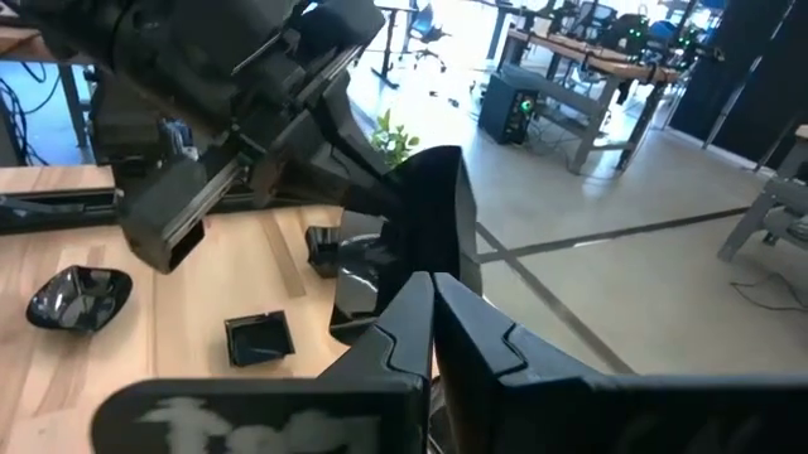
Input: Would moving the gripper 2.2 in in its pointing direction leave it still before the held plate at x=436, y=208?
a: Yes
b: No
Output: a
